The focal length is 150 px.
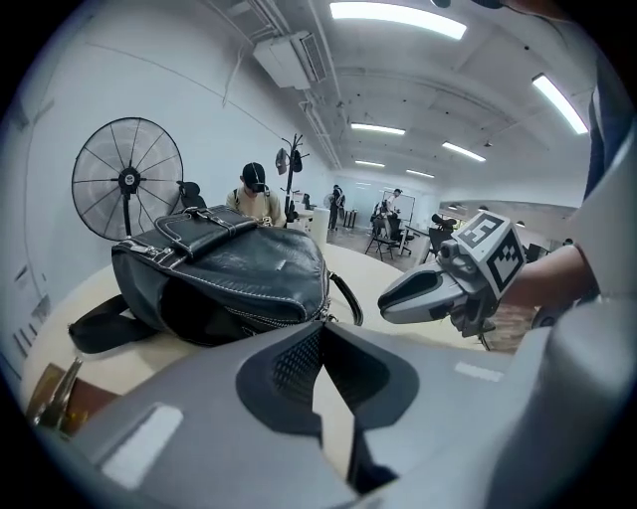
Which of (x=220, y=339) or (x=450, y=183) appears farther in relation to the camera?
(x=450, y=183)

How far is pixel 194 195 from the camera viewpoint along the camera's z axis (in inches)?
43.28

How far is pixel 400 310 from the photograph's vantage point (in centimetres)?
16.1

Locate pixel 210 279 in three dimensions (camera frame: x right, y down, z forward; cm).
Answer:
(-10.8, 2.8, 12.9)

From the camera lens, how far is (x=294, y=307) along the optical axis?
13.5cm

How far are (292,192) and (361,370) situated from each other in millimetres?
1910

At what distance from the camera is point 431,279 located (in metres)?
0.186

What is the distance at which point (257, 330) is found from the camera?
145 millimetres

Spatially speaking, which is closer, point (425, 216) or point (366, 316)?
point (366, 316)

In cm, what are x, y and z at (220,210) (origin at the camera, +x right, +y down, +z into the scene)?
(-18.8, -7.9, 24.9)

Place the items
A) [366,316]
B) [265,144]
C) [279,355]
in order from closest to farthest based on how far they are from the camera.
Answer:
[279,355], [366,316], [265,144]

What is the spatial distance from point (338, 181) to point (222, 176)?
4.222 meters

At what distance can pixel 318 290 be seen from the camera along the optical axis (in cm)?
19.4

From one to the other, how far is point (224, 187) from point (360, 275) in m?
1.924

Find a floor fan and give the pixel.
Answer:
(128, 180)

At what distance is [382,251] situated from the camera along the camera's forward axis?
357.5 cm

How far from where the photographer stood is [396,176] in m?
4.607

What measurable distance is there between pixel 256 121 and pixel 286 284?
2.659m
